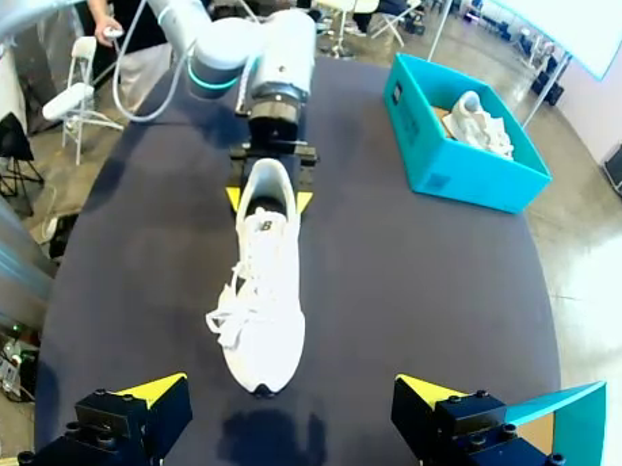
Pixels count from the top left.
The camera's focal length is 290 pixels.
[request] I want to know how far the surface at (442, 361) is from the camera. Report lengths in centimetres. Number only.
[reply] 36.3
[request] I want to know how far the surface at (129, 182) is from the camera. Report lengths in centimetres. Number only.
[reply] 47.1
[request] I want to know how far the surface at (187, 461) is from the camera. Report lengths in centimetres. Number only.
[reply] 25.0
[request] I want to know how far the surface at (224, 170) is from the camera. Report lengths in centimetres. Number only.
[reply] 50.2
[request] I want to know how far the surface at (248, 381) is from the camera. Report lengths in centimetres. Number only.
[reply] 27.6
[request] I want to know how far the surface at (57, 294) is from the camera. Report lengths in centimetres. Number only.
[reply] 33.6
